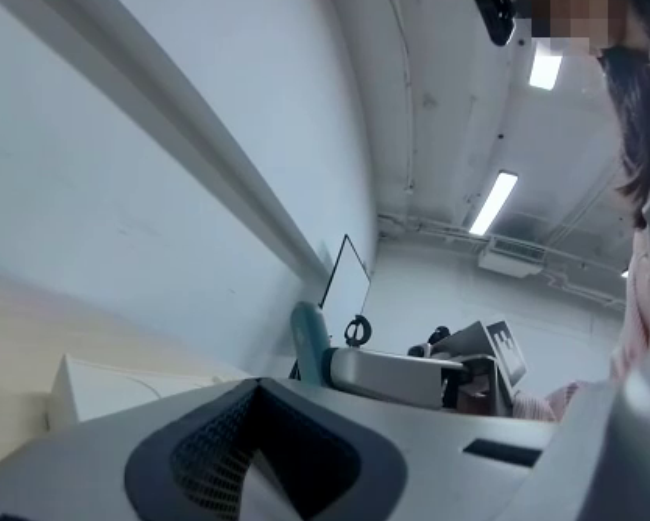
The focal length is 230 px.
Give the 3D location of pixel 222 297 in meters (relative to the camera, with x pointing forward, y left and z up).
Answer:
(1.084, 0.507, -0.187)

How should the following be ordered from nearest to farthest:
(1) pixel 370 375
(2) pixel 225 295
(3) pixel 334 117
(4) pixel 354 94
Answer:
1. (1) pixel 370 375
2. (2) pixel 225 295
3. (3) pixel 334 117
4. (4) pixel 354 94

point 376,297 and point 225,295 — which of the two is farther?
point 376,297

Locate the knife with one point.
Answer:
[309, 340]

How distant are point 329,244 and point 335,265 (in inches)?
11.30

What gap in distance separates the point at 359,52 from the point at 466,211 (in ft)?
8.543

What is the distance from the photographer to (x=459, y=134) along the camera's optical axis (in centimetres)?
234.6

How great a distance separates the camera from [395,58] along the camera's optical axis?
5.500ft

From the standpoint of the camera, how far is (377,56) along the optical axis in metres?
1.689

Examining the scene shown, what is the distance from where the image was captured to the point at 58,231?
37.1cm

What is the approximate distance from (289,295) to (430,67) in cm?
237.9

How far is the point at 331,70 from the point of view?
1.393 m

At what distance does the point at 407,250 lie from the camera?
169.42 inches

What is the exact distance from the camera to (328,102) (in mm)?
1429

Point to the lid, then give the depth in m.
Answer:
(123,389), 0.171 m

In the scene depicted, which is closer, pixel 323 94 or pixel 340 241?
pixel 323 94

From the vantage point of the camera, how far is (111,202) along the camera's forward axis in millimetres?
505

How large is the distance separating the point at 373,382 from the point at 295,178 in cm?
119.9

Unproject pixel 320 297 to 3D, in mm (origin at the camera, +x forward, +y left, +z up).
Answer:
(2406, 42, -373)
